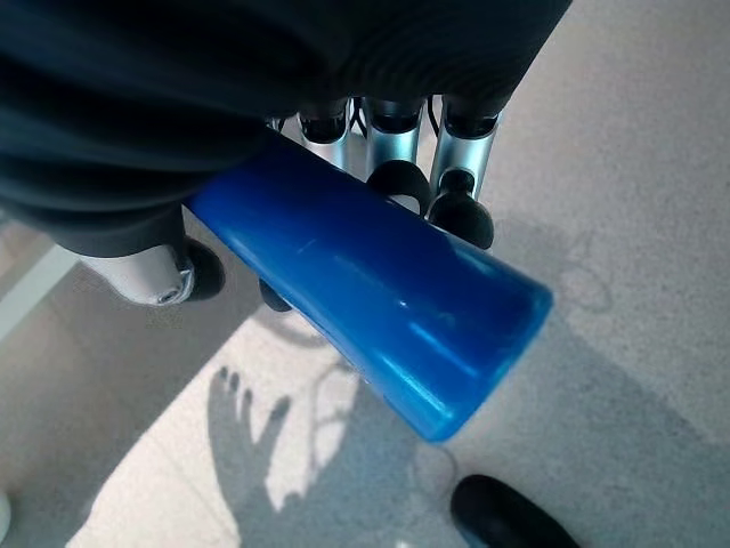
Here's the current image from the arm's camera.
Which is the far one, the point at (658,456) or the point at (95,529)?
the point at (95,529)
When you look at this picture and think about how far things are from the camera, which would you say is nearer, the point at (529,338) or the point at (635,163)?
the point at (529,338)
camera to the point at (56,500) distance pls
around 18.4 in
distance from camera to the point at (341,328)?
around 2.9 in
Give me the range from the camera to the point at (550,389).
around 16.3 in
